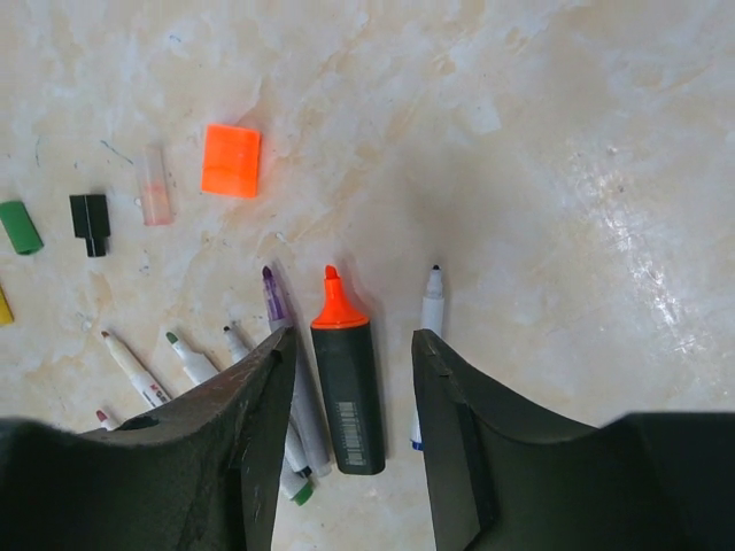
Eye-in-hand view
For this image, determine the depth of the green cap at pixel 26,241. Answer in centimetres. No need to be exact. Spell it out.
Answer: twenty-six centimetres
For this image, determine the depth of the orange cap at pixel 231,148. Answer in centimetres. No need to be exact. Spell it out.
Answer: twenty centimetres
For this image, determine the depth of the pen barrel at pixel 346,358. Answer in centimetres. No need to be exact. Spell it out.
Answer: twenty centimetres
For this image, determine the depth of the white pen at pixel 432,309. Answer in centimetres. No need to be exact. Spell it out.
Answer: nineteen centimetres
For this image, determine the depth of the black cap at pixel 90,218. Answer in centimetres. No need to be exact. Spell it out.
Answer: twenty-three centimetres
Tell me if the orange cap at pixel 231,148 would slide into a 5.8 centimetres opening without touching the sides.
Answer: yes
